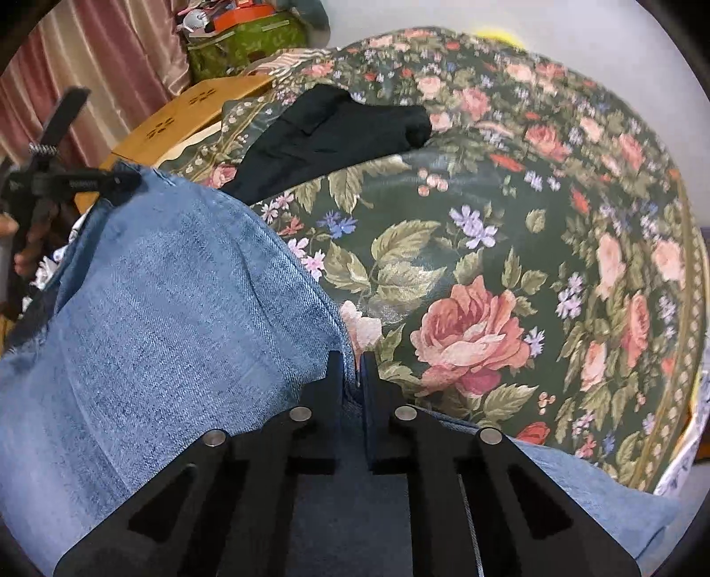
The spot at x=514, y=112 sits 0.27 m from the camera.
The estimated depth of the spot at x=247, y=82 from the camera is 0.47 m.
In this image, the depth of the spot at x=237, y=358 is roughly 0.10 m.
From the lens, the spot at x=222, y=223 is about 0.14 m away.
